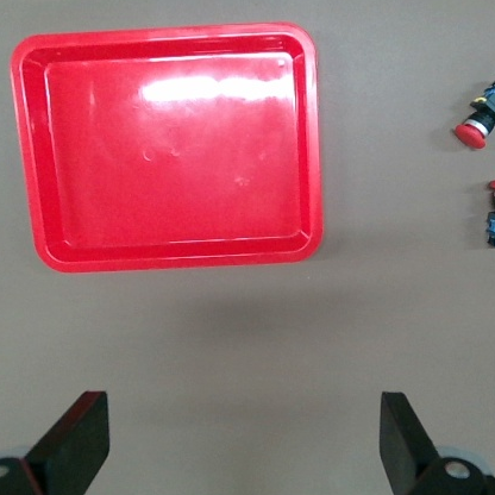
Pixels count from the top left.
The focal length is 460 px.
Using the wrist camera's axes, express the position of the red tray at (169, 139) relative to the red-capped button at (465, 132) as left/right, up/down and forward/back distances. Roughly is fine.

33 cm left, 0 cm down and 2 cm forward

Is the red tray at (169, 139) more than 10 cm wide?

Yes

